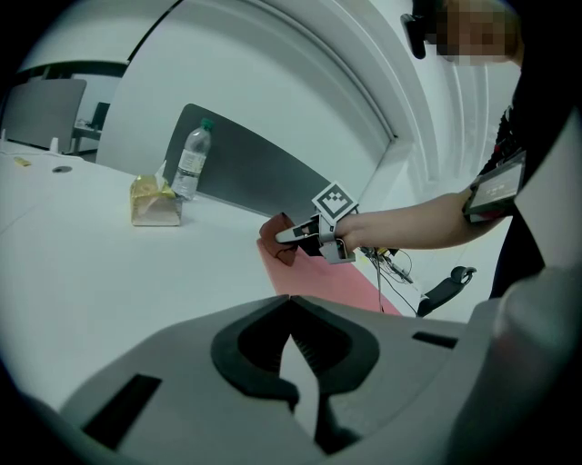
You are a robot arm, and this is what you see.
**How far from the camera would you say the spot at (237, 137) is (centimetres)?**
~35 cm

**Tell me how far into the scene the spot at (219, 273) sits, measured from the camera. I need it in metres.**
~0.20 m

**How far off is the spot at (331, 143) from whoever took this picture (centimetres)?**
~76 cm

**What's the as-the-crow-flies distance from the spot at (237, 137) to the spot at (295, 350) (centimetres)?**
~51 cm

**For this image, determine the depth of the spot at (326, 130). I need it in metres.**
~0.71 m

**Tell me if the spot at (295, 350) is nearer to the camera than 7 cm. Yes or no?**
no

